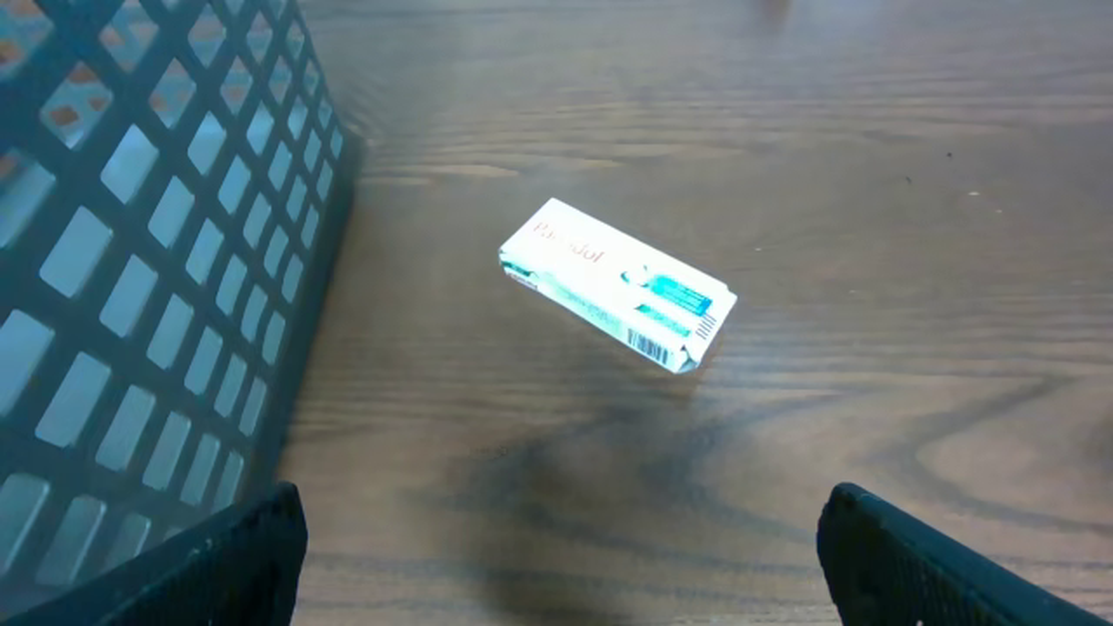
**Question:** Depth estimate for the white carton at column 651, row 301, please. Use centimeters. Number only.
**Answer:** 30.1

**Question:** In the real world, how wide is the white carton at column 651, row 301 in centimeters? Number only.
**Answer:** 5.3

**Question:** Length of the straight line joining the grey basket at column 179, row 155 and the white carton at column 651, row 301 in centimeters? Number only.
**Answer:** 21.6

